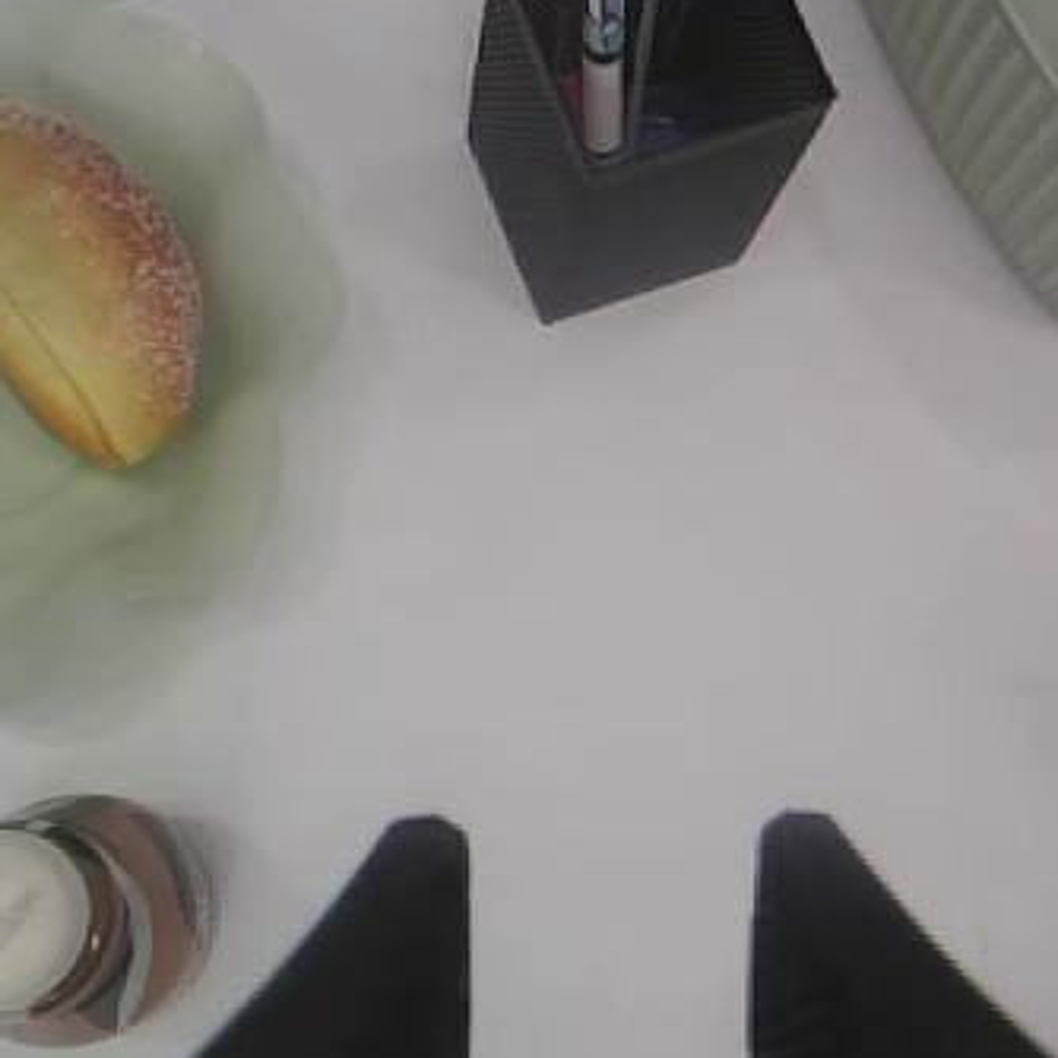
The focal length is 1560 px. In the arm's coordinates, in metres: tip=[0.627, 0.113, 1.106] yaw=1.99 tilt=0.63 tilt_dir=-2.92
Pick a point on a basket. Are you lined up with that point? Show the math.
Basket: pixel (996, 131)
Where the gripper would land if lowered vertically: (421, 914)
Gap right in the picture ≈ 0.162 m
Gap up in the picture ≈ 0.232 m
Picture right, in the arm's axes = (cos(yaw), sin(yaw)) = (cos(1.99), sin(1.99)) = (-0.407, 0.913)
Picture up, in the arm's axes = (-sin(yaw), cos(yaw)) = (-0.913, -0.407)
Move = gap right · picture right + gap up · picture up = 0.162 · (-0.407, 0.913) + 0.232 · (-0.913, -0.407) = (-0.278, 0.053) m
Target = tip + move = (0.627, 0.113) + (-0.278, 0.053) = (0.349, 0.166) m
Distance to move = √((-0.278)² + 0.053²) = 0.283 m
Lined up (within 0.02 m)? 0.283 ≥ 0.02, so no
